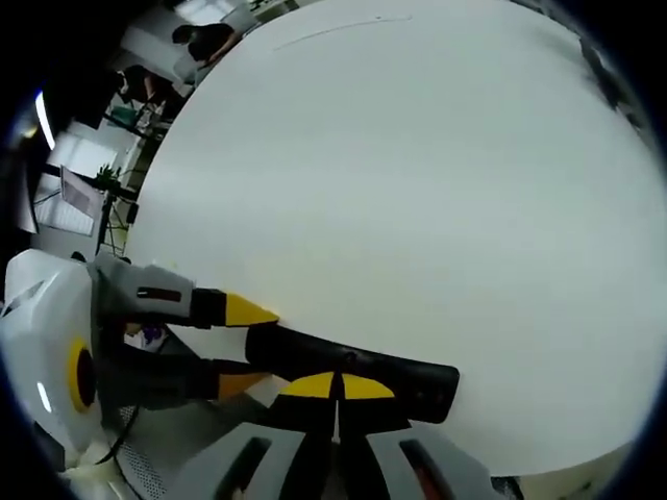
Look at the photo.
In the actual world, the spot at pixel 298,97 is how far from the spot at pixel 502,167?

About 22.7 centimeters

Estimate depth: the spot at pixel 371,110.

About 15.8 centimeters

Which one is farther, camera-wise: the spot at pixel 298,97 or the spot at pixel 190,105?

The spot at pixel 190,105

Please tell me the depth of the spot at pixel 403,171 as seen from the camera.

About 13.9 centimeters

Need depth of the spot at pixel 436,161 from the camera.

About 13.0 centimeters

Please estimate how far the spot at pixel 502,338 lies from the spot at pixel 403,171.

About 12.8 centimeters

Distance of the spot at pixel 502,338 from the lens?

About 9.9 centimeters

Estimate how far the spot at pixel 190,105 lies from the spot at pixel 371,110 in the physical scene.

About 65.6 centimeters

